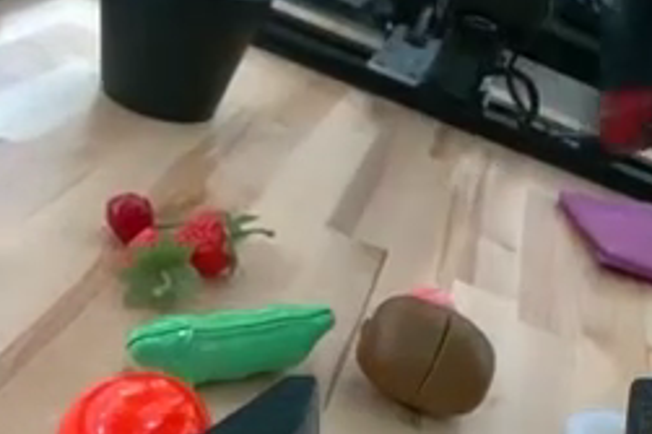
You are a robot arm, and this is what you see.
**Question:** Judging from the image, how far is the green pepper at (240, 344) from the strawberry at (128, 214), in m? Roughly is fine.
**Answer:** It's about 0.11 metres.

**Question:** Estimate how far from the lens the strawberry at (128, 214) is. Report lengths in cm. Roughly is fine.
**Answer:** Its depth is about 43 centimetres.

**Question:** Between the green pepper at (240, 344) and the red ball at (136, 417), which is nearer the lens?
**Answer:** The red ball, by the look of it.

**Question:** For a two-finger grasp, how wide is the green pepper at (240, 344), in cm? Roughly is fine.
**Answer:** Around 3 centimetres across.

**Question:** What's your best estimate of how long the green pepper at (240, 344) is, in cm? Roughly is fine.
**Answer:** Maybe 9 centimetres.

